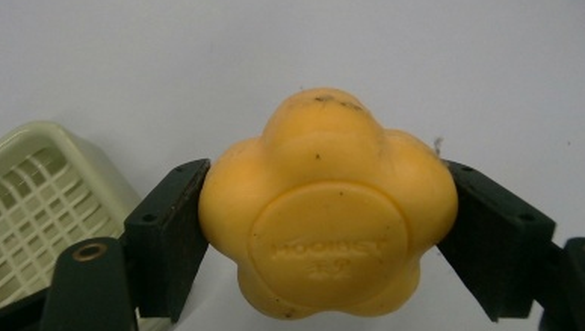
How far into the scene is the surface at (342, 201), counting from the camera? 0.066 m
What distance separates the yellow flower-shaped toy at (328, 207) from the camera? 0.067 m
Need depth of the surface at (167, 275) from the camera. 0.067 m
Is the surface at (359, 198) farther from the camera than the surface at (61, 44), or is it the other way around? the surface at (61, 44)
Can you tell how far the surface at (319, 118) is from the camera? 0.068 m
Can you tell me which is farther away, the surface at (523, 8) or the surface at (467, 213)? the surface at (523, 8)
